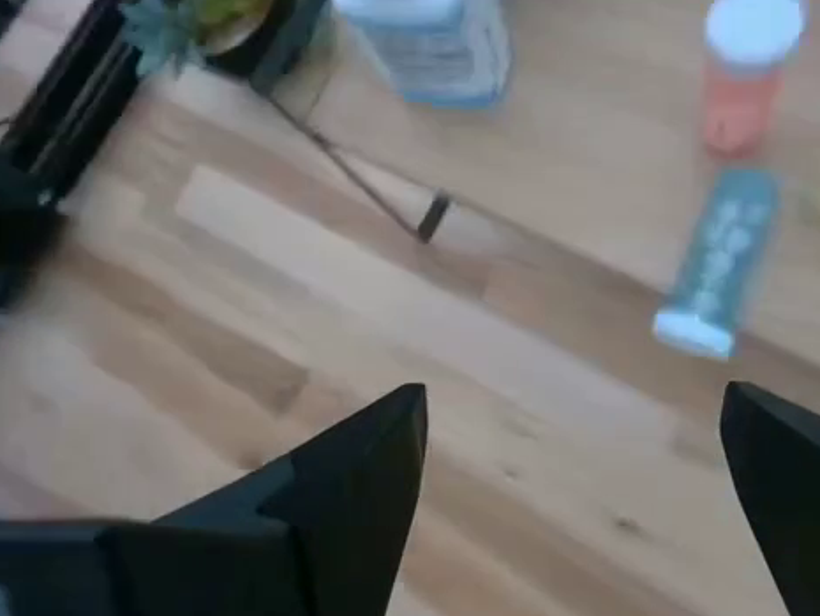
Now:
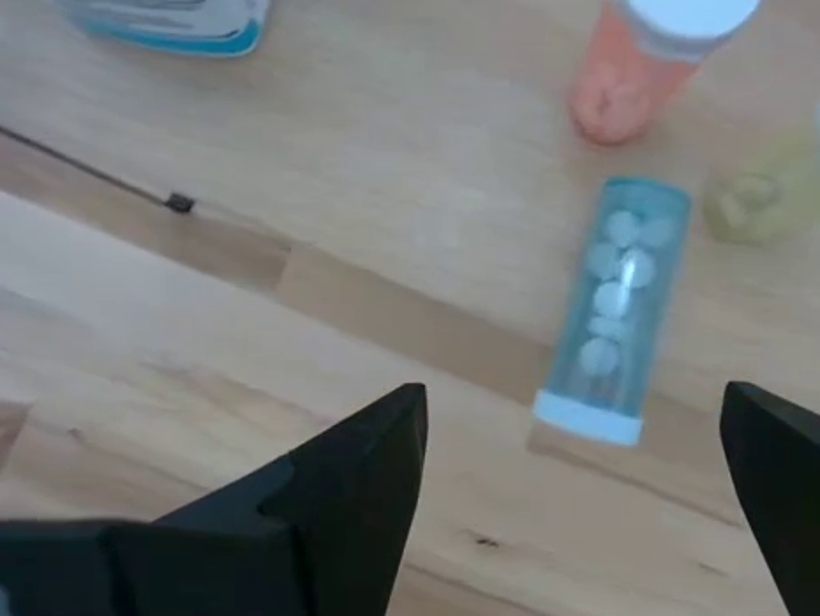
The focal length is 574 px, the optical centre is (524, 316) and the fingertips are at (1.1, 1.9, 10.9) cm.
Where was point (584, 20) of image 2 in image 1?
[697, 64]
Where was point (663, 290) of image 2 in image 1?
[757, 257]
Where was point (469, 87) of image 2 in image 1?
[631, 126]
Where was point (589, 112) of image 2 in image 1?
[713, 135]
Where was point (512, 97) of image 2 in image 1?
[659, 131]
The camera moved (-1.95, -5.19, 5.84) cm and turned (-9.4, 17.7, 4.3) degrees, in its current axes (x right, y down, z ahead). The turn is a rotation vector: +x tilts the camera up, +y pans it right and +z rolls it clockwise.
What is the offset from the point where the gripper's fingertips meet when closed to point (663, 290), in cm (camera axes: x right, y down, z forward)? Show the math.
In image 1: (757, 257)
Lens distortion: small
With the camera's turn undone = (757, 257) rotated by (9.4, -17.7, -4.3) degrees = (564, 156)
Disparity in y = 156 - 290 = -134 px
Pixels from centre = 156 - 316 = -160 px
Depth = (focal length · move down - pixels from centre · move ahead) / disparity = (574 · (-5.19) - (-160) · 5.84) / (-134) = (-2979.06 - (-934.4)) / (-134) = -2044.66 / (-134) = 15.3 cm
Right of the camera = (x - centre x) · depth / focal length = (663 - 524) · 15.3 / 574 = 3.7 cm
Down from the camera = (y - centre y) · depth / focal length = (290 - 316) · 15.3 / 574 = -0.7 cm
Offset = (right, down, depth) - fingertips = (3.7, -0.7, 15.3) - (1.1, 1.9, 10.9) = (2.6, -2.6, 4.4) cm
Is that point where the fingertips would close? no
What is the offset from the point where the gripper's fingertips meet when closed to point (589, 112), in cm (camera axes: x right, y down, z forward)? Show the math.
In image 1: (713, 135)
Lens distortion: small
With the camera's turn undone = (713, 135) rotated by (9.4, -17.7, -4.3) degrees = (518, 29)
Disparity in y = 29 - 112 = -83 px
Pixels from centre = 29 - 316 = -287 px
Depth = (focal length · move down - pixels from centre · move ahead) / disparity = (574 · (-5.19) - (-287) · 5.84) / (-83) = (-2979.06 - (-1676.08)) / (-83) = -1302.98 / (-83) = 15.7 cm
Right of the camera = (x - centre x) · depth / focal length = (589 - 524) · 15.7 / 574 = 1.8 cm
Down from the camera = (y - centre y) · depth / focal length = (112 - 316) · 15.7 / 574 = -5.6 cm
Offset = (right, down, depth) - fingertips = (1.8, -5.6, 15.7) - (1.1, 1.9, 10.9) = (0.7, -7.5, 4.8) cm
Is that point where the fingertips would close? no
